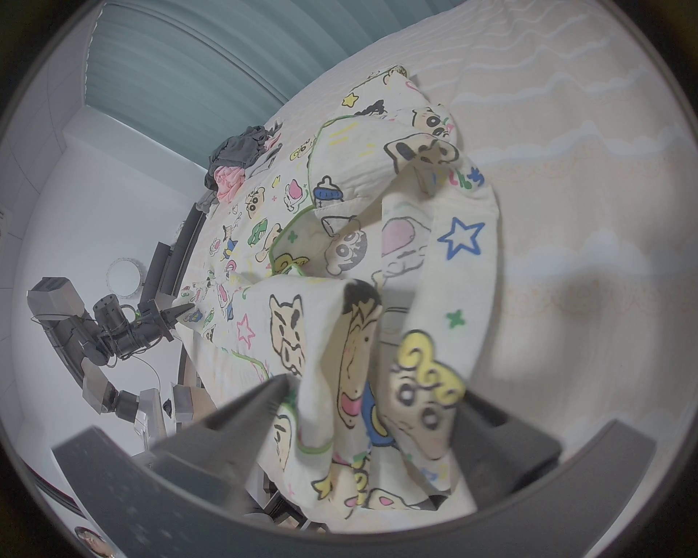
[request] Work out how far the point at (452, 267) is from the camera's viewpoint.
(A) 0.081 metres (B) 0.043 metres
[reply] (A)
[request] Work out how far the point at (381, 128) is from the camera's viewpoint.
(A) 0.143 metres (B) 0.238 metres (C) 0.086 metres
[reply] (C)
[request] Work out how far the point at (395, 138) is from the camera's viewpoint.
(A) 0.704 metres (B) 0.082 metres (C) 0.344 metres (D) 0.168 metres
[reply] (B)
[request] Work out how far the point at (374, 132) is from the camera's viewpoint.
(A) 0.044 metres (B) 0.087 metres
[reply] (B)
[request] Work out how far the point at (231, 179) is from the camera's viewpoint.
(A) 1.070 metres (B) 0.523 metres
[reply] (B)
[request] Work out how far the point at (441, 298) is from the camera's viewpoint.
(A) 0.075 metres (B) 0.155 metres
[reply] (A)
